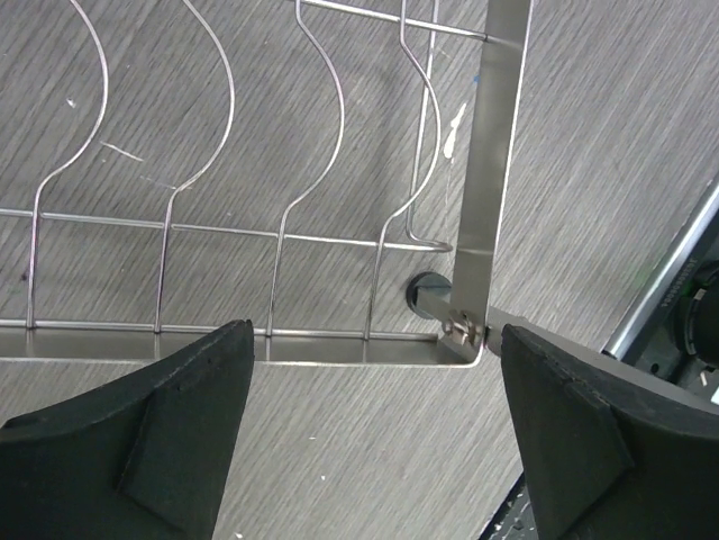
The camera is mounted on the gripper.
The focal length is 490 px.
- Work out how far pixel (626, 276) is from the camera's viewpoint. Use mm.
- 279 mm, roughly.
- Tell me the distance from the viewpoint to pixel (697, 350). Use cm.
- It's roughly 27.4 cm from the lens.
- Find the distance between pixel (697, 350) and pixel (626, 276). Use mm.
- Straight line: 60 mm.
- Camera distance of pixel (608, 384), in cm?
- Pixel (608, 384) sits about 9.1 cm away.
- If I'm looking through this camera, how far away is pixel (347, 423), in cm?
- Maybe 25.1 cm.
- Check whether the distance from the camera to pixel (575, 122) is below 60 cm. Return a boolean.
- True
